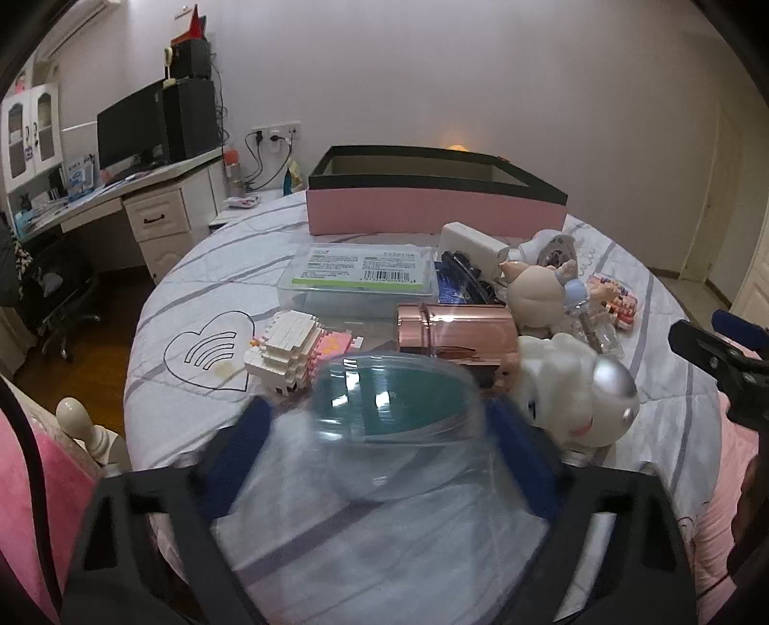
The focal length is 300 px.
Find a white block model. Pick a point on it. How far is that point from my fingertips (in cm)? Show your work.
Where the fingertips would meet: pixel (377, 393), depth: about 13.1 cm
White block model: pixel (281, 356), depth: about 12.0 cm
Forward = object depth - fingertip depth = 12.0 - 13.1 = -1.1 cm
Right of the fingertips: about -4.0 cm
Down from the fingertips: about -1.8 cm
Total distance = sqrt(forward^2 + right^2 + down^2) = sqrt((-1.1)^2 + (-4.0)^2 + (-1.8)^2) = 4.5 cm
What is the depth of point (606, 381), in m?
0.08
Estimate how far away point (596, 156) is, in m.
1.20
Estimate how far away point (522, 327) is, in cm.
16.5
